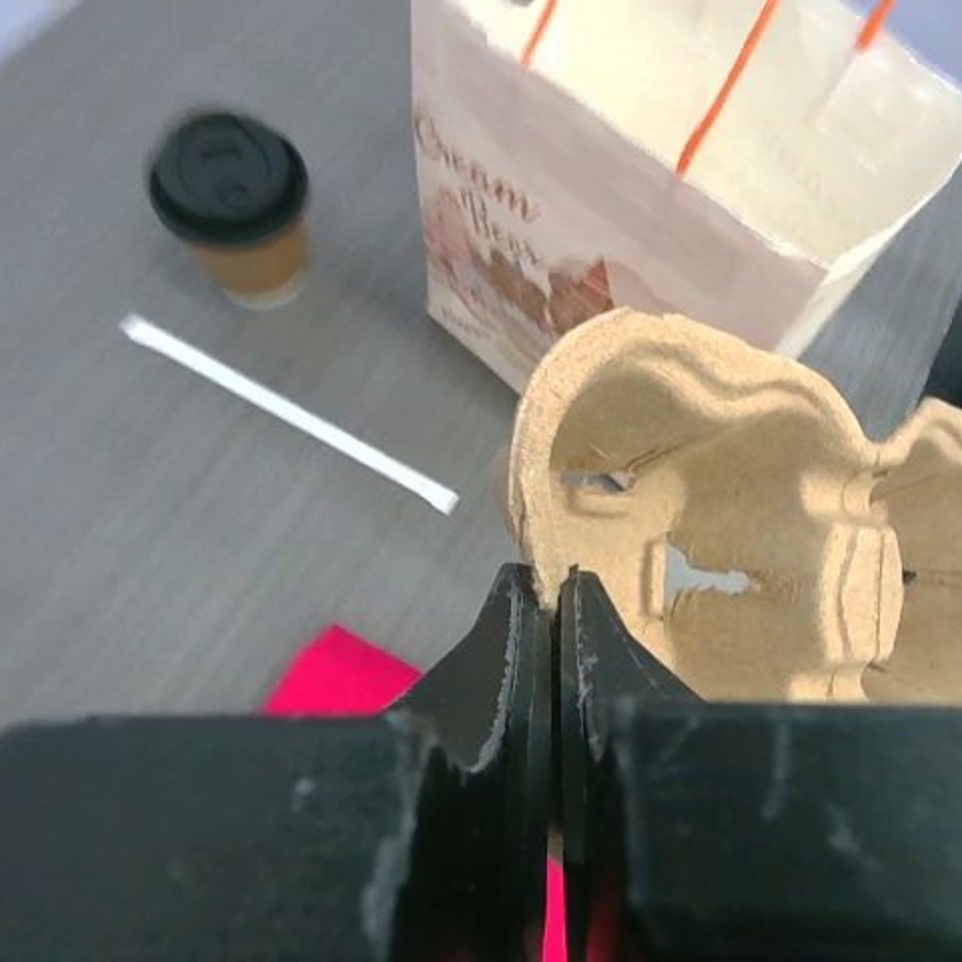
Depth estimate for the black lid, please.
0.440 metres.
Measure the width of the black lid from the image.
0.085 metres.
